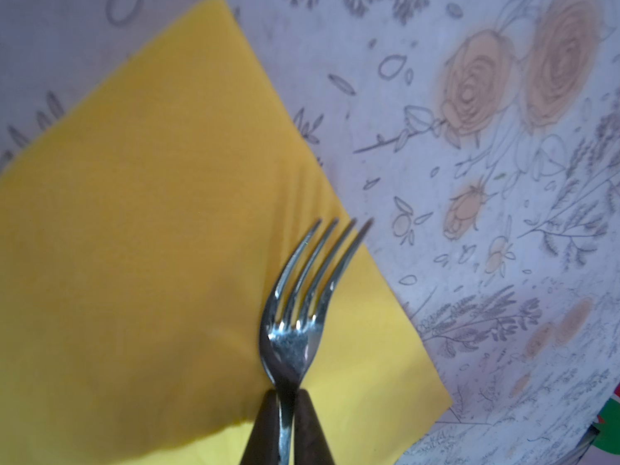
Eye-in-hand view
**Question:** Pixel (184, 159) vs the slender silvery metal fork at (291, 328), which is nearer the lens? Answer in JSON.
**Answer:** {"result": "pixel (184, 159)"}

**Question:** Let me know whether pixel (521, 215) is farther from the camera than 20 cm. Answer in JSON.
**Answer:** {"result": false}

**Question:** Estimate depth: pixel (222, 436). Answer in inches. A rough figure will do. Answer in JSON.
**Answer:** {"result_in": 3}

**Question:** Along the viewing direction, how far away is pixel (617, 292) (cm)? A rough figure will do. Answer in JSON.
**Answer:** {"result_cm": 23}

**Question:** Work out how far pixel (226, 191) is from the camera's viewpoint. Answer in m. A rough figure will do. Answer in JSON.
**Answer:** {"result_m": 0.06}

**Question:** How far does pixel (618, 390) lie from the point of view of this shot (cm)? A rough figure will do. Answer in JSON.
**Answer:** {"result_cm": 41}

